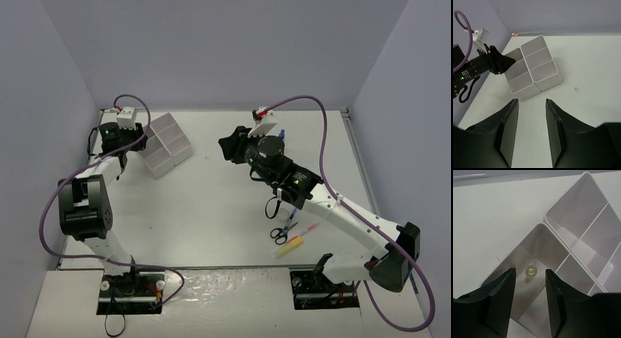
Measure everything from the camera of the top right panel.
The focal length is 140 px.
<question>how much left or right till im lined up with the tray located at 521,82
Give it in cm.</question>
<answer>left by 4cm</answer>
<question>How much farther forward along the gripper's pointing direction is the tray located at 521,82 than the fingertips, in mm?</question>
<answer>278mm</answer>
